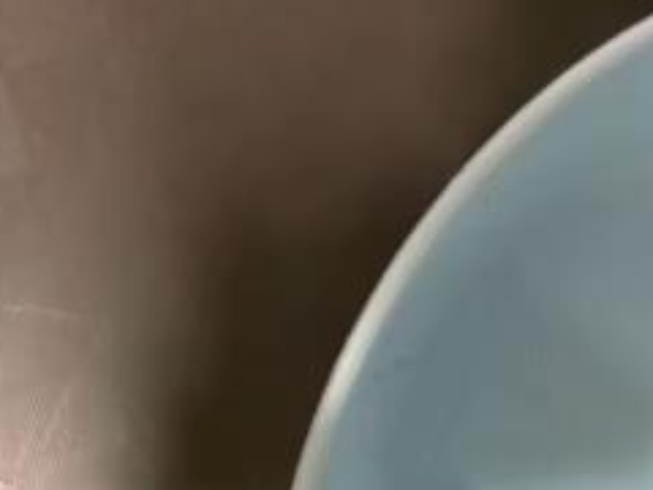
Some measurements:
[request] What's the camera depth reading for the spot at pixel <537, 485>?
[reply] 0.130 metres
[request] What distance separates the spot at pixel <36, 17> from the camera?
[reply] 0.113 metres
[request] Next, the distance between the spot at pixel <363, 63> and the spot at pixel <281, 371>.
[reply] 0.043 metres
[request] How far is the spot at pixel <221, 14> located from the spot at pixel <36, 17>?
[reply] 0.024 metres
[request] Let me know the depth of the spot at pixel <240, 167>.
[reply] 0.117 metres
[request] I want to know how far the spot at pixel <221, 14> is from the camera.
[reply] 0.116 metres
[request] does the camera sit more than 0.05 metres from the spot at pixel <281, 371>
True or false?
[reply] True
